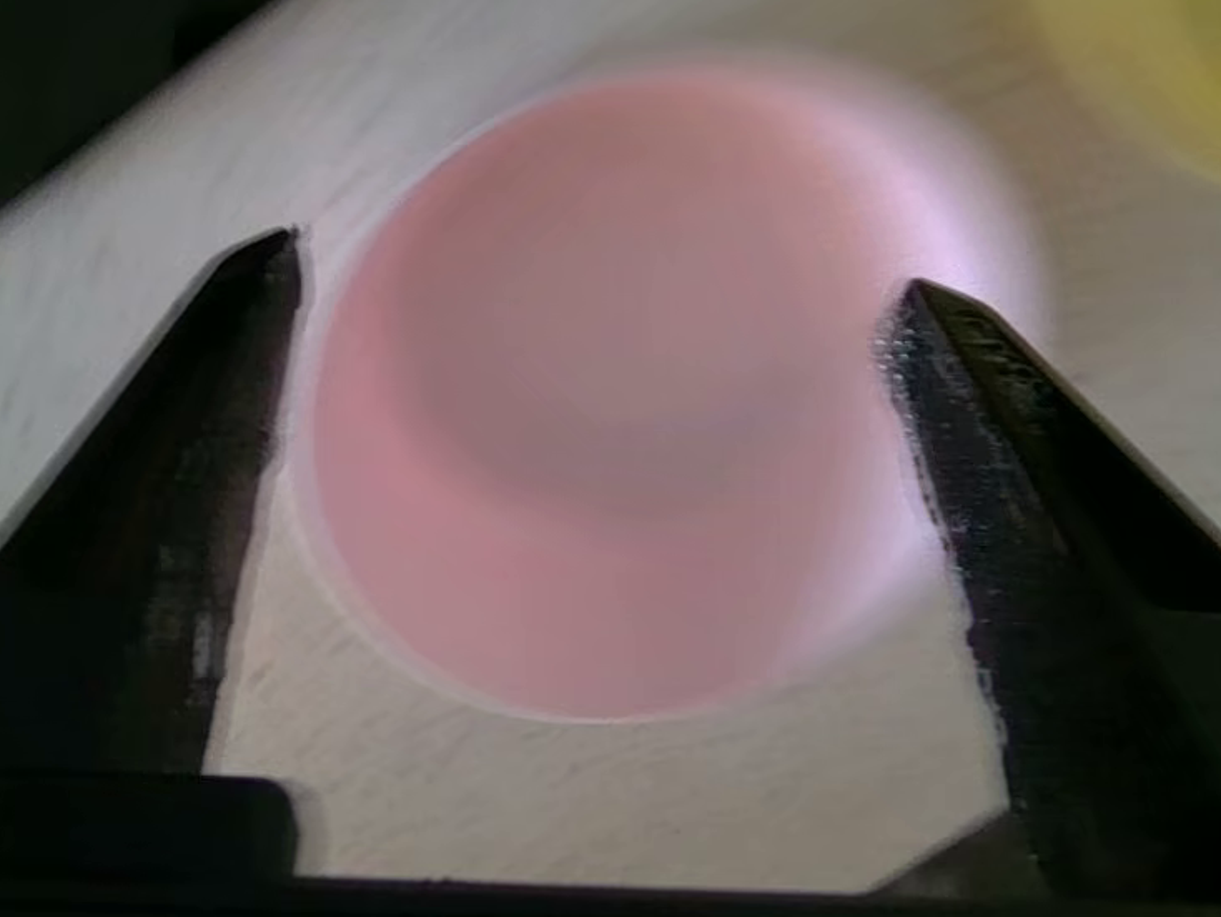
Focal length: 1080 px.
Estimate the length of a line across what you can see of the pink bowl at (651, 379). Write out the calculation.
Real size ≈ 13.6 cm
Edge pixels: (523, 711), (776, 58)
Size in the image = √((776 - 523)² + (711 - 58)²) = 700 px
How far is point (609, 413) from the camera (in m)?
0.227
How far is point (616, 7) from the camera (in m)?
0.197
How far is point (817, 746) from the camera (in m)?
0.289
